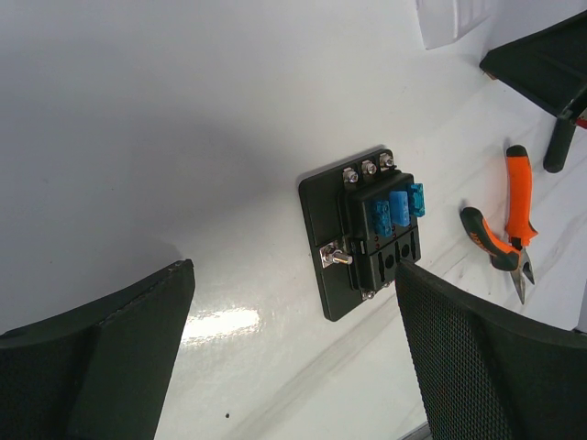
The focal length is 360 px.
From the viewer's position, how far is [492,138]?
0.298 metres

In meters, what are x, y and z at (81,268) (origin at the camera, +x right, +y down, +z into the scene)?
(-0.076, 0.017, 0.127)

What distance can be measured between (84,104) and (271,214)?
0.087 meters

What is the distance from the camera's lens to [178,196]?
0.473ft

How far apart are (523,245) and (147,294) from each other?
33.8 cm

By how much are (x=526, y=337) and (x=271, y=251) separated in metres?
0.121

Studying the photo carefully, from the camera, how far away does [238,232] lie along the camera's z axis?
6.45 inches

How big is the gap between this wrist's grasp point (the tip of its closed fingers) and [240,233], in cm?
2.6

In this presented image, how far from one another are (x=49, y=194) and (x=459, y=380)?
0.446 ft

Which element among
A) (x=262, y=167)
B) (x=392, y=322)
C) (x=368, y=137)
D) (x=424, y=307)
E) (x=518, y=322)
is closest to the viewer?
(x=518, y=322)

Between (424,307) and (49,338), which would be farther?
(424,307)

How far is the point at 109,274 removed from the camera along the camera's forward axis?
13.3 cm

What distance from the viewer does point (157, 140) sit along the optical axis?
136mm

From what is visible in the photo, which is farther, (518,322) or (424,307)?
(424,307)

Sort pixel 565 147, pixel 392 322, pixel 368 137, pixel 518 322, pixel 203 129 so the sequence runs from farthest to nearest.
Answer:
pixel 565 147, pixel 392 322, pixel 368 137, pixel 203 129, pixel 518 322

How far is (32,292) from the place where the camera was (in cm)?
11.9

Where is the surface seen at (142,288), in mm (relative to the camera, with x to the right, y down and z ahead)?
(-46, 20, 109)

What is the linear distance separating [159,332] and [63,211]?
5.3cm

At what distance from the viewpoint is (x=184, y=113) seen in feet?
0.461

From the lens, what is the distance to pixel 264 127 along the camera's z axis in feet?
0.535

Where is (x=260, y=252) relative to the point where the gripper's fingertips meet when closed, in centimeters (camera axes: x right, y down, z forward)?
(-1.0, -0.3, 2.3)

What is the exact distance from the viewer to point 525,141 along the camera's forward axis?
338 millimetres

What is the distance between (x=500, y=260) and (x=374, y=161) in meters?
0.190

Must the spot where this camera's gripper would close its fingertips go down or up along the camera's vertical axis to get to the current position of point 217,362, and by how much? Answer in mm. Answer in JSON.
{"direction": "down", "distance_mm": 49}

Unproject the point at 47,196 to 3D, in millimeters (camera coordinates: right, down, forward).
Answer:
(-81, -8, 118)

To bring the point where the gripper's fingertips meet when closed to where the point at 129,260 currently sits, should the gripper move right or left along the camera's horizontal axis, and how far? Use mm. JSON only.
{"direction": "left", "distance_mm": 56}

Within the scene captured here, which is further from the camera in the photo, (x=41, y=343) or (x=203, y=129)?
(x=203, y=129)
